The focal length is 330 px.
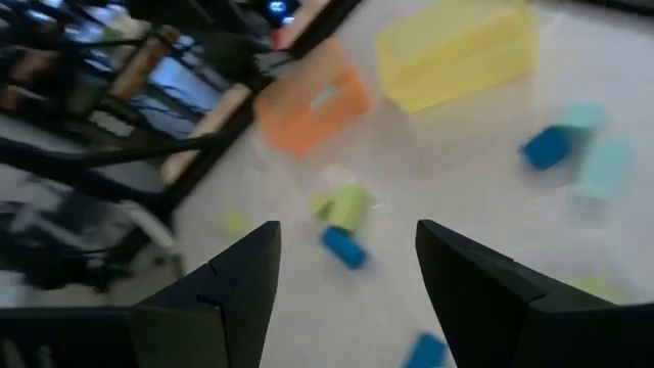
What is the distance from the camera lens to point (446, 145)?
43.0 centimetres

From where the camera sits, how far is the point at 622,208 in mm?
300

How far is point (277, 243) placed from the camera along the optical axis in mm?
92

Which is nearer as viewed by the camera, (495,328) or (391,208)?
(495,328)

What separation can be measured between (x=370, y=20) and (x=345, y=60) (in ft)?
0.544

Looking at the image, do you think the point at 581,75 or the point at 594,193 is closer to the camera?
the point at 594,193

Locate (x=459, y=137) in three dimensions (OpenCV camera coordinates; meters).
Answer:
(0.171, -0.058, 0.424)

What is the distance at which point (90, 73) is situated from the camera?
1.645m

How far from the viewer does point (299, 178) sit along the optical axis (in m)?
0.566

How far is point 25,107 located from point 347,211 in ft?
6.302

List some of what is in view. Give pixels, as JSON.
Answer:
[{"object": "yellow bin", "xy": [455, 51]}, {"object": "orange bin", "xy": [312, 106]}]

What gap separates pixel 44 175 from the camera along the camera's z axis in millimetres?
590

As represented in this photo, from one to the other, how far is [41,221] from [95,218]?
35.1 cm

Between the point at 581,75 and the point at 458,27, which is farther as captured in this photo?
the point at 458,27

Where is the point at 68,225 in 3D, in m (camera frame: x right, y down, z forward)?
(-1.639, 0.275, 2.106)

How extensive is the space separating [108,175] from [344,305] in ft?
1.786

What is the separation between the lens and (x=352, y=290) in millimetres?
426

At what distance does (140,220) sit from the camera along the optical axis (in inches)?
27.46
